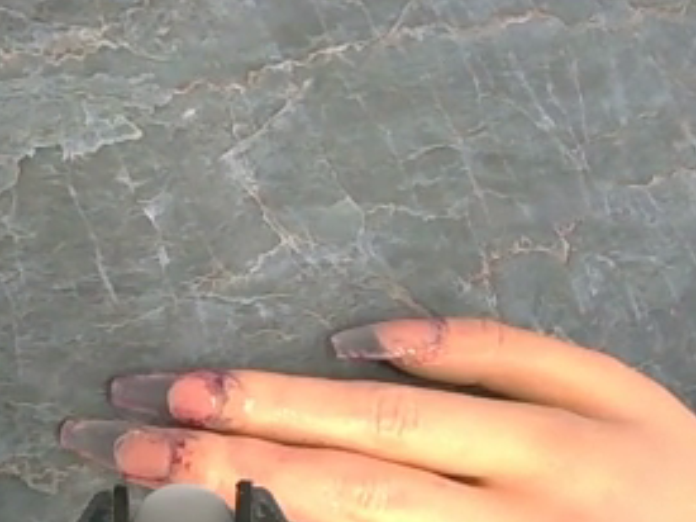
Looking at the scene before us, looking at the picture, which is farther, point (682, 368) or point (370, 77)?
point (682, 368)

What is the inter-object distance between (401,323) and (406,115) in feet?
0.21

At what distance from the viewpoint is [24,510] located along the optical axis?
0.18 m

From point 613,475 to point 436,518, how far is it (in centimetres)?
4.3

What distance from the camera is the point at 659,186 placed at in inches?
12.73

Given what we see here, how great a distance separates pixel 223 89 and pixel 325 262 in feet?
0.15

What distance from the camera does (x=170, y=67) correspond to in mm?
233

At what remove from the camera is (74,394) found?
0.640 feet

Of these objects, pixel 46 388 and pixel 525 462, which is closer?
pixel 46 388

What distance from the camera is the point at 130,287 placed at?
0.21 metres

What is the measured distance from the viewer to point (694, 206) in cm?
33.0

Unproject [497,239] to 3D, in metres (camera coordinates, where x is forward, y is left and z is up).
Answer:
(0.277, -0.039, 0.005)

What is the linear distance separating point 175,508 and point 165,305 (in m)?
0.09

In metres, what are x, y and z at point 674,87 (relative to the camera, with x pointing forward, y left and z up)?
(0.342, -0.102, 0.053)

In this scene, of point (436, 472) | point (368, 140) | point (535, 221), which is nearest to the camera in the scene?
point (436, 472)

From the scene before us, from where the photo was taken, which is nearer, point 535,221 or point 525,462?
point 525,462

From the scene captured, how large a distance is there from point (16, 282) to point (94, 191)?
0.092 feet

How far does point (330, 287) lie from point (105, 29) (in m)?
0.08

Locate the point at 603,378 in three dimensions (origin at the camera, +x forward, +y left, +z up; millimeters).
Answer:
(242, -59, -28)

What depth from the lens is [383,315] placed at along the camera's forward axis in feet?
0.81

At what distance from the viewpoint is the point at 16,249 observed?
197mm

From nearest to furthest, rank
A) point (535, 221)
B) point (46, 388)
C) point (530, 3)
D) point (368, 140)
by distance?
point (46, 388) → point (368, 140) → point (535, 221) → point (530, 3)

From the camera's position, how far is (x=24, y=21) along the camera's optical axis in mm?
214
